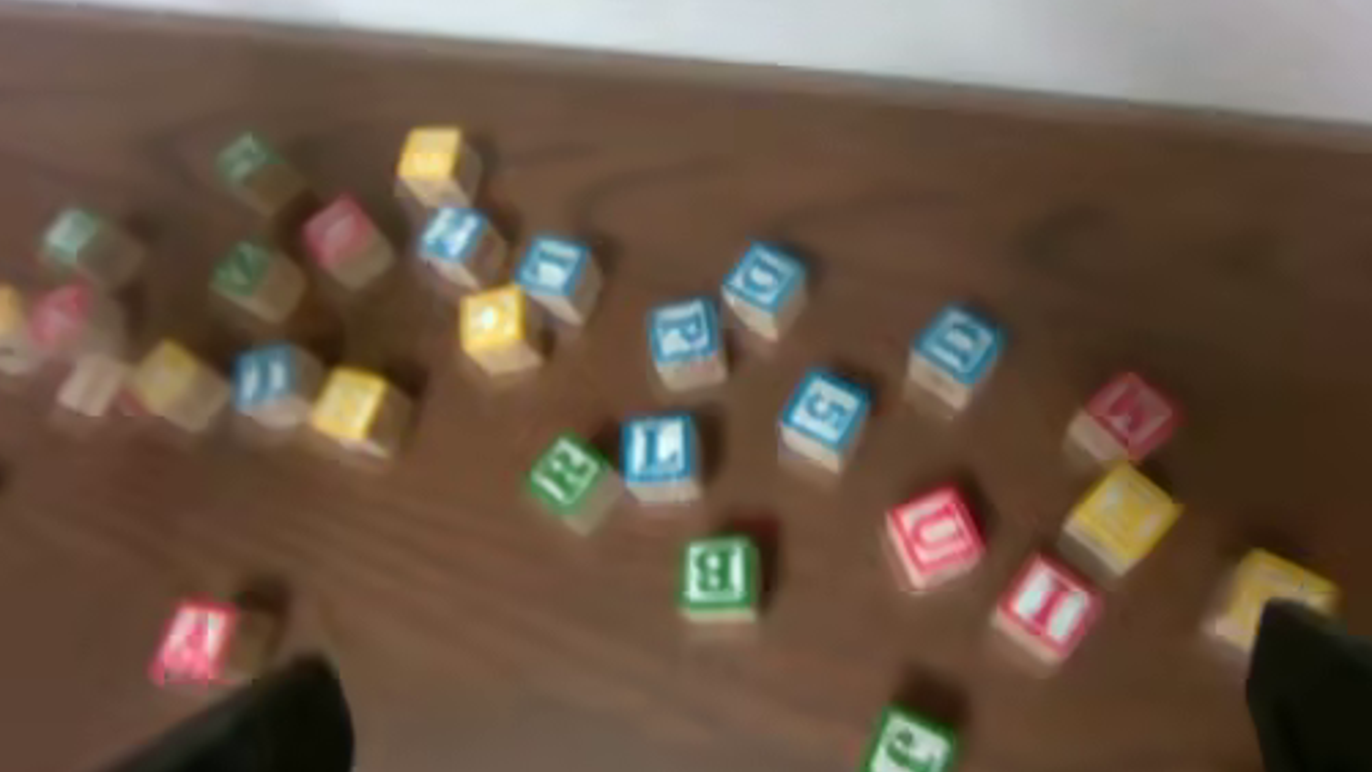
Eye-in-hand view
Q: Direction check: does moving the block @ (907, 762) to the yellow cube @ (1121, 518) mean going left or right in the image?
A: right
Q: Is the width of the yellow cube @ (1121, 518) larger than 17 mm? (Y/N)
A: Y
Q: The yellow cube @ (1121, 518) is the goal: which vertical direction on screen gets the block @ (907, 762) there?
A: up
